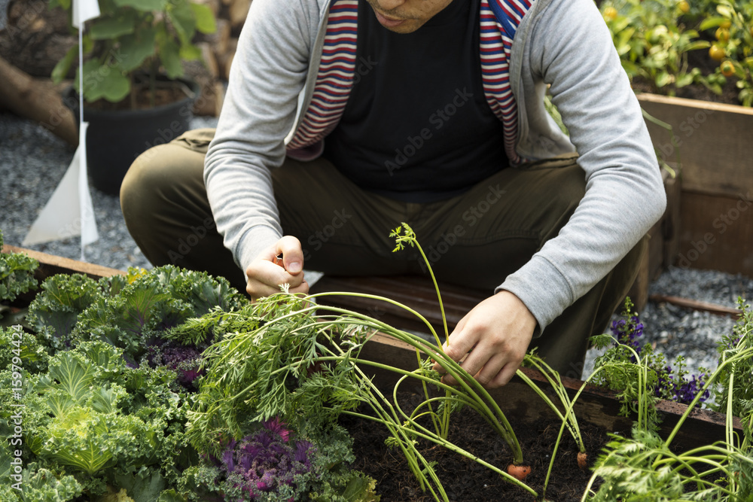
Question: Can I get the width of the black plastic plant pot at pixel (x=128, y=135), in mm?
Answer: 282 mm

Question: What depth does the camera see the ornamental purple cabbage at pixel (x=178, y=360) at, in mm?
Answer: 1206 mm

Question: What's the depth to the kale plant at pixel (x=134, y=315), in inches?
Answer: 48.3 in

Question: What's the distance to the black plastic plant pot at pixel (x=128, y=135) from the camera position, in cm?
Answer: 229.1 cm

